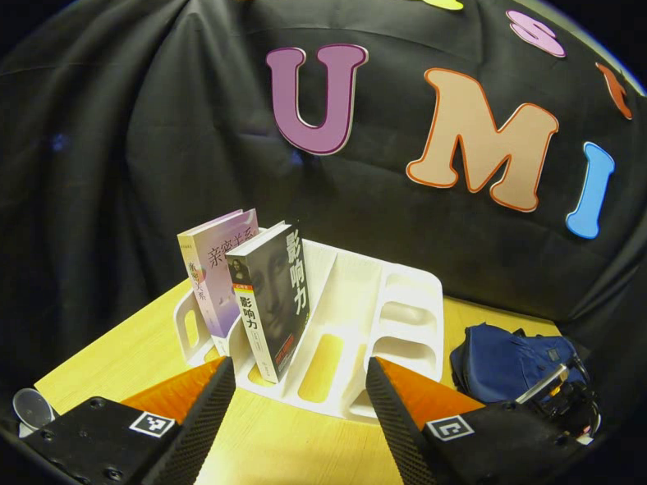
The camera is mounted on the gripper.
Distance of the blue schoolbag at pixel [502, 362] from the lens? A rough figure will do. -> 15 in
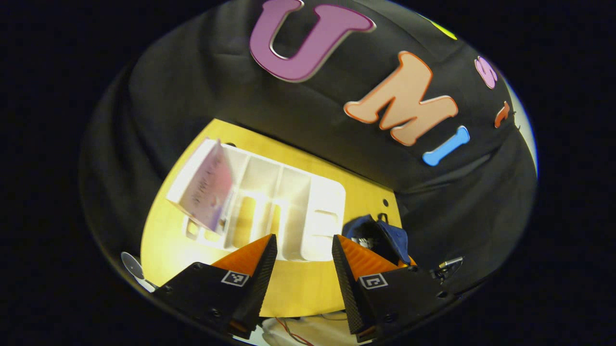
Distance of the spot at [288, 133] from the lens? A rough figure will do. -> 21 in
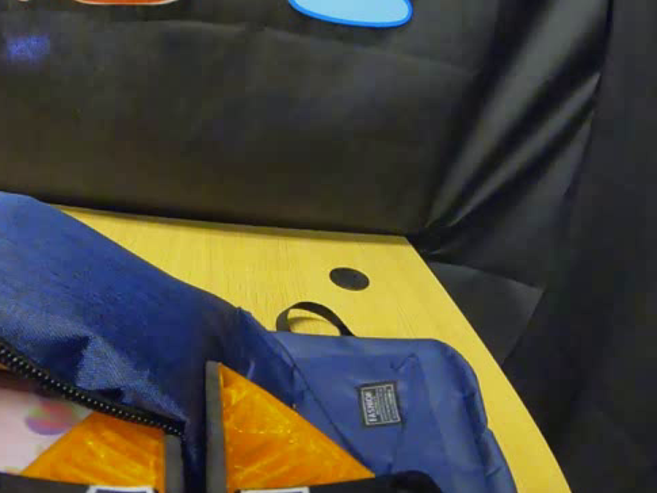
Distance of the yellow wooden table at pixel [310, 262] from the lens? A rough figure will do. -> 22 in
